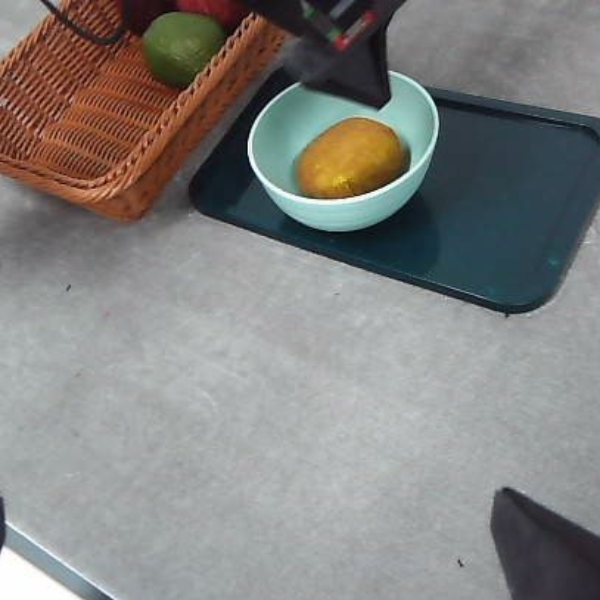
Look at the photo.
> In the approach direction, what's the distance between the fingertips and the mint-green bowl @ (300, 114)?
381 millimetres
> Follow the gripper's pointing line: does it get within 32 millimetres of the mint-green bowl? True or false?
False
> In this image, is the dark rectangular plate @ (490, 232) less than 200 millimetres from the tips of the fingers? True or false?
False
